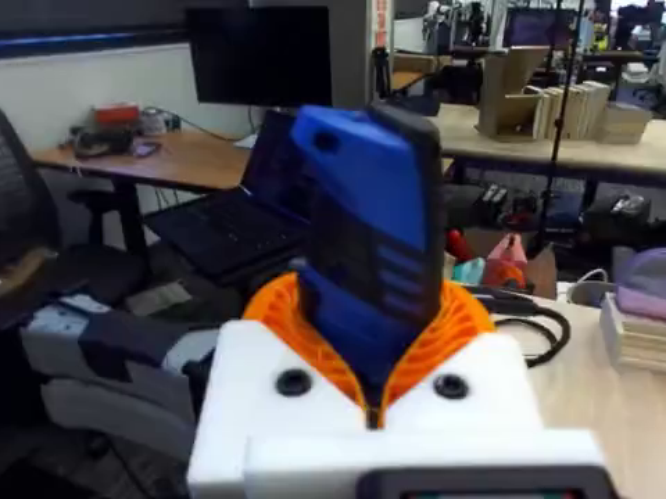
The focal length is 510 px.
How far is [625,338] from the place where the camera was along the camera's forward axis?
689 mm

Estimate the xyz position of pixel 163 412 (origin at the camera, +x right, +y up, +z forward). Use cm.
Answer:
(-13.8, -13.3, 42.4)

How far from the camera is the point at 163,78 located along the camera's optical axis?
2.339m

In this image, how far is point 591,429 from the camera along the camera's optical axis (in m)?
0.600

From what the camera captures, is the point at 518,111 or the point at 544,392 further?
the point at 518,111

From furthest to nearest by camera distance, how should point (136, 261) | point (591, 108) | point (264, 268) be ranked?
point (591, 108)
point (136, 261)
point (264, 268)

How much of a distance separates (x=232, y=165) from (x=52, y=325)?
4.556 ft

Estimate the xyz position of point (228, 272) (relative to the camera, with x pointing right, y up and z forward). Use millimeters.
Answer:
(-177, -39, 872)

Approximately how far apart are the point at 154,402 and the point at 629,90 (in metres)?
5.505

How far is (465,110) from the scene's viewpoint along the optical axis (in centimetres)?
253.7

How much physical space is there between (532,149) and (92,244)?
66.02 inches

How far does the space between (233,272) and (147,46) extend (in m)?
1.725

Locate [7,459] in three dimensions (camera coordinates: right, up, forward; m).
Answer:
(-0.970, -0.629, 1.582)

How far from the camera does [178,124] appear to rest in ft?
7.170

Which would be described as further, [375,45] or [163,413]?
[375,45]

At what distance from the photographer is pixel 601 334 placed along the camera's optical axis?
76.2 cm

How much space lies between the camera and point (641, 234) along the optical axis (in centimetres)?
220.2

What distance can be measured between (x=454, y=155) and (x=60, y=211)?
5.153ft

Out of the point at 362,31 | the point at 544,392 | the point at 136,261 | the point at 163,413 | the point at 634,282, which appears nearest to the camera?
the point at 163,413

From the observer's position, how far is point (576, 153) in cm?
195.1

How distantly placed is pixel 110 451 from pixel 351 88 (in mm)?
2205

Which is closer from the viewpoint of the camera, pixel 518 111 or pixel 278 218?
pixel 278 218

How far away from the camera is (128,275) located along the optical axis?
5.579ft
